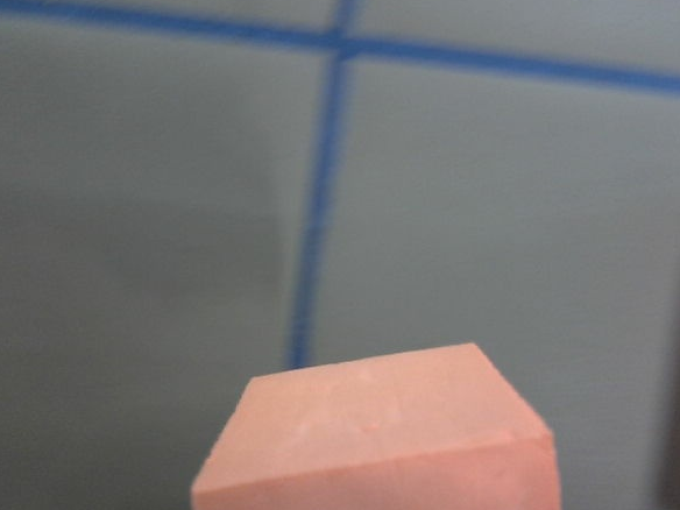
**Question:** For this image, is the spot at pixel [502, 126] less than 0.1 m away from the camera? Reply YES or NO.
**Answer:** NO

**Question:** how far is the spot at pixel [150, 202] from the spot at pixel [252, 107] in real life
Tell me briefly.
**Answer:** Looks like 0.060 m.

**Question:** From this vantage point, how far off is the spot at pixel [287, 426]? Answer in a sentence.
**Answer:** It's roughly 0.109 m from the lens.

